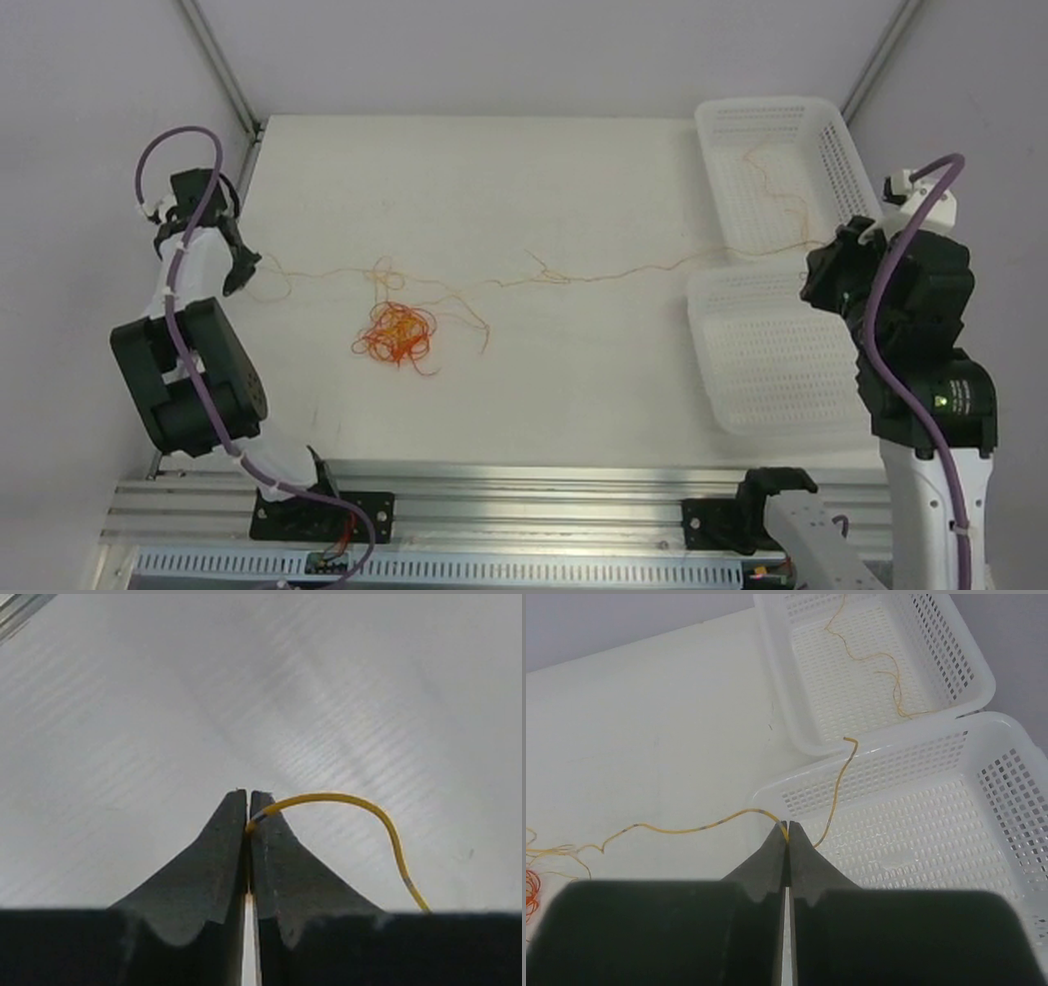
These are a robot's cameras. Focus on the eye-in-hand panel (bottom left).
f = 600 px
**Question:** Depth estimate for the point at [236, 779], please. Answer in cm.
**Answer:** 23.0

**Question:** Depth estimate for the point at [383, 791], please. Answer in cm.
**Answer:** 23.3

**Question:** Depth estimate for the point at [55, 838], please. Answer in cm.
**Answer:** 23.8

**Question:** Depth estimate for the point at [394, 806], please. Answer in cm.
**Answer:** 23.6

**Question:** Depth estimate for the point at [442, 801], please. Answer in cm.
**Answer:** 23.5

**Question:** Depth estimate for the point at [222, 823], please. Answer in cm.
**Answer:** 12.0

